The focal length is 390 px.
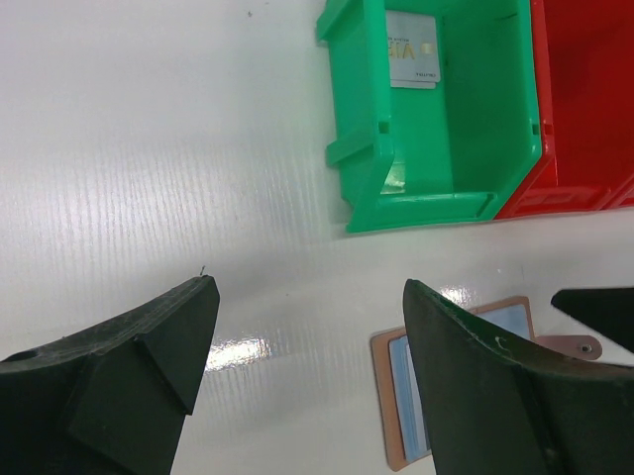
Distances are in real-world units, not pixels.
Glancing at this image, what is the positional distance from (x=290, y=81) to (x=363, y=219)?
0.111 m

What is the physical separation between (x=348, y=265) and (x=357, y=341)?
5.6 centimetres

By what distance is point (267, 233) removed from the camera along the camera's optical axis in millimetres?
264

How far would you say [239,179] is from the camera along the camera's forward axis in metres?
0.258

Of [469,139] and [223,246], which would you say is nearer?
[223,246]

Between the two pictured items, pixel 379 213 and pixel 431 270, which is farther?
pixel 431 270

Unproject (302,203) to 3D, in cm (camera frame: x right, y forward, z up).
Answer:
(-1.3, 27.2, 2.7)

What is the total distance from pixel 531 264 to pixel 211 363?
282 mm

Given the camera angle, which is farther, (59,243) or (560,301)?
(560,301)

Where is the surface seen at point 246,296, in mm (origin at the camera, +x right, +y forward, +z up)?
(-50, 258, -37)

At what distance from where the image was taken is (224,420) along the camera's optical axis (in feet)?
0.826

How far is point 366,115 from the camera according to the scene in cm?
22.0

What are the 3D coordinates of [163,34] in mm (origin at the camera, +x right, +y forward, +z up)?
(-100, 243, 132)

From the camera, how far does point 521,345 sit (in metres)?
0.082

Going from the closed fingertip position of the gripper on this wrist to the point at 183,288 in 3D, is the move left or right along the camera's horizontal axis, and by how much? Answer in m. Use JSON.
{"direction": "left", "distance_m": 0.040}

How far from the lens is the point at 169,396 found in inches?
4.12

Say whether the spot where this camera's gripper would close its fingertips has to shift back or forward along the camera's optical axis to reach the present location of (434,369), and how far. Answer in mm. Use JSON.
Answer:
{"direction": "back", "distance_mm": 43}

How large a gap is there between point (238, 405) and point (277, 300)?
0.073 metres

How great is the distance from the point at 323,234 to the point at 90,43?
0.186 metres

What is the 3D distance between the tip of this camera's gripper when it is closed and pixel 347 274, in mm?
136

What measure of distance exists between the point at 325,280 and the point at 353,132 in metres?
0.104

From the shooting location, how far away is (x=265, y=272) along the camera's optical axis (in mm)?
263

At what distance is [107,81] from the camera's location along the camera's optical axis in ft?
0.762

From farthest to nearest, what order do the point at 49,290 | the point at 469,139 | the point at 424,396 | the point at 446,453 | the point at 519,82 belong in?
the point at 469,139 > the point at 519,82 > the point at 49,290 > the point at 424,396 > the point at 446,453

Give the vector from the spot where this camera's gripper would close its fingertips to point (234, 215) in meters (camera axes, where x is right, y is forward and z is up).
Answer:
(-0.053, 0.107, 0.033)

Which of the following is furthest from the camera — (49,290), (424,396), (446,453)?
(49,290)

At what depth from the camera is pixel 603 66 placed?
31.2cm
